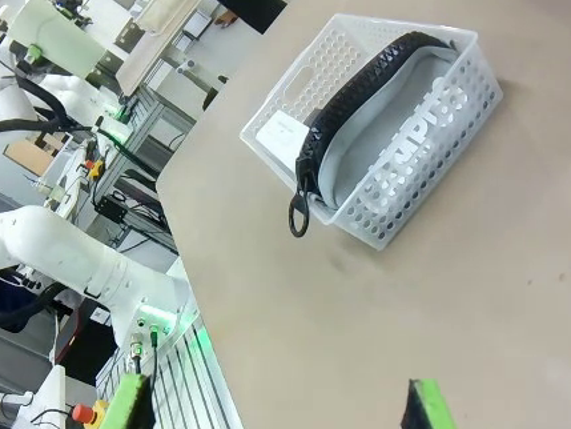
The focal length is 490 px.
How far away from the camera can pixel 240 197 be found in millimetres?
807

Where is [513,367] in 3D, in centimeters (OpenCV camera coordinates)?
(15.6, 10.0, 29.3)

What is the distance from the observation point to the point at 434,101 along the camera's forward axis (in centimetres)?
38.5

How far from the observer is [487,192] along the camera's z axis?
1.265 ft

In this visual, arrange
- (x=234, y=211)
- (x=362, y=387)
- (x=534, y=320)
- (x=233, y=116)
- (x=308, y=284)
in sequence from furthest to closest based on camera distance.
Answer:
(x=233, y=116)
(x=234, y=211)
(x=308, y=284)
(x=362, y=387)
(x=534, y=320)

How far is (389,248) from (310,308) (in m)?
0.11

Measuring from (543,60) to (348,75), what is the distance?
0.28 m

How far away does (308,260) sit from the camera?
0.57 meters

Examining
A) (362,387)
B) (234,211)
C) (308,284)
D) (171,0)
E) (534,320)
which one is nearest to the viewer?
(534,320)

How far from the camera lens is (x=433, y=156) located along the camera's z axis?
417mm

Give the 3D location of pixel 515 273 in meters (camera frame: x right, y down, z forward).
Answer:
(0.169, 0.041, 0.327)

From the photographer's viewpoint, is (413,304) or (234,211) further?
(234,211)

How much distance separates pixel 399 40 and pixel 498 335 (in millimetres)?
262

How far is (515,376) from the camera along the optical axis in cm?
28.8

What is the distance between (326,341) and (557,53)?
0.35 m

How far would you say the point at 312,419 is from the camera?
42.3 centimetres

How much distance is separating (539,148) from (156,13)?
223.4 centimetres

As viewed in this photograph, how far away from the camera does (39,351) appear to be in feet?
10.49

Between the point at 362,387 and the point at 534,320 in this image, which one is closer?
the point at 534,320

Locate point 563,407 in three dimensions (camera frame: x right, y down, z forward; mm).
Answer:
(174, 113, 248)

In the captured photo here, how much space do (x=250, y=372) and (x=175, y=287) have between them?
459mm

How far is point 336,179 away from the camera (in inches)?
16.81
